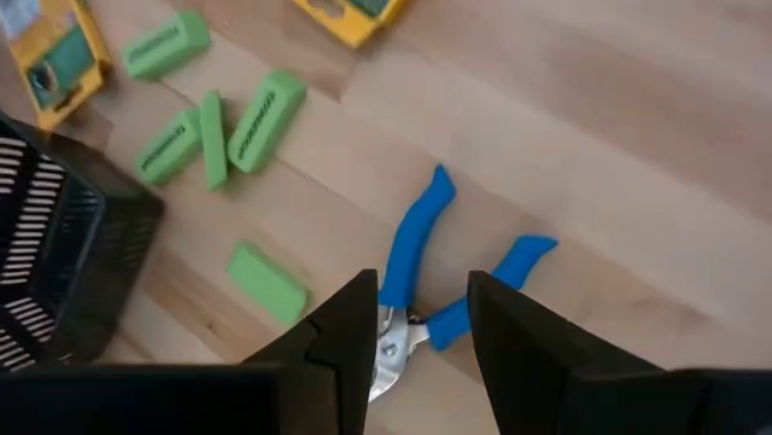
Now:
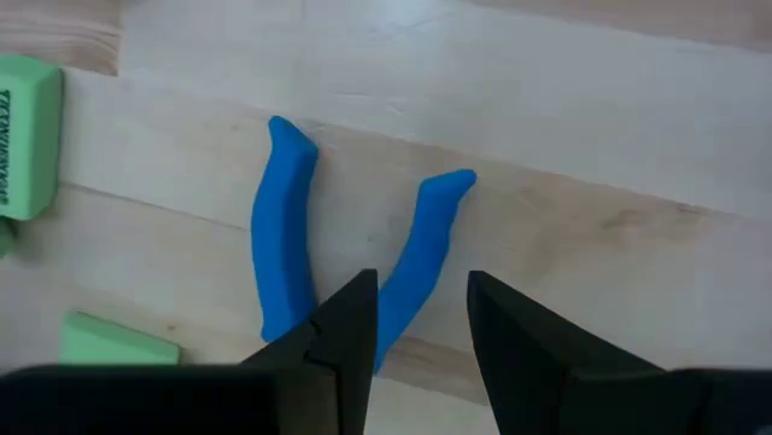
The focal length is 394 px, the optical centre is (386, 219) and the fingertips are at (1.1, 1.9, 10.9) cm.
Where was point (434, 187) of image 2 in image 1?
[526, 241]
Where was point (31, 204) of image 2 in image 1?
[254, 164]
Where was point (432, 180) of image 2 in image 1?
[526, 237]
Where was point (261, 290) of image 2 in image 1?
[392, 268]
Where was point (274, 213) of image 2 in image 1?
[417, 222]
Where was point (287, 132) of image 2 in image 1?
[444, 176]
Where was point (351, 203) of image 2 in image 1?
[465, 233]
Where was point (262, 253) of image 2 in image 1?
[398, 245]
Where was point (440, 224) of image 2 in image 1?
[525, 266]
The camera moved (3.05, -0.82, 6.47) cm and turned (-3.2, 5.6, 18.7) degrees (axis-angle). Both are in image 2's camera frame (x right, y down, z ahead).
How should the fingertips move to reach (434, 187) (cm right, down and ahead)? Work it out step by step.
In image 1: (526, 241)
Lens distortion: small
Corrected for the turn = (526, 241) rotated by (3.2, -5.6, -18.7) degrees = (481, 180)
Disparity in x = 481 - 434 = 47 px
Pixels from centre = 481 - 386 = 95 px
Depth = (focal length · move right - pixels from centre · move ahead) / disparity = (394 · 3.05 - 95 · 6.47) / 47 = (1201.7 - 614.65) / 47 = 587.05 / 47 = 12.5 cm
Right of the camera = (x - centre x) · depth / focal length = (434 - 386) · 12.5 / 394 = 1.5 cm
Down from the camera = (y - centre y) · depth / focal length = (187 - 219) · 12.5 / 394 = -1.0 cm
Offset = (right, down, depth) - fingertips = (1.5, -1.0, 12.5) - (1.1, 1.9, 10.9) = (0.4, -2.9, 1.6) cm
Would closing now pinch that exact spot? no
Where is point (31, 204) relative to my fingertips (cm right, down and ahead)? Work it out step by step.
In image 1: (254, 164)
Lens distortion: small
Corrected for the turn = (254, 164) rotated by (3.2, -5.6, -18.7) degrees = (194, 193)
Disparity in x = 194 - 31 = 163 px
Pixels from centre = 194 - 386 = -192 px
Depth = (focal length · move right - pixels from centre · move ahead) / disparity = (394 · 3.05 - (-192) · 6.47) / 163 = (1201.7 - (-1242.24)) / 163 = 2443.94 / 163 = 15.0 cm
Right of the camera ≈ -13.7 cm
Down from the camera ≈ -0.5 cm
Offset = (right, down, depth) - fingertips = (-13.7, -0.5, 15.0) - (1.1, 1.9, 10.9) = (-14.8, -2.4, 4.1) cm
Would closing now pinch that exact spot? no
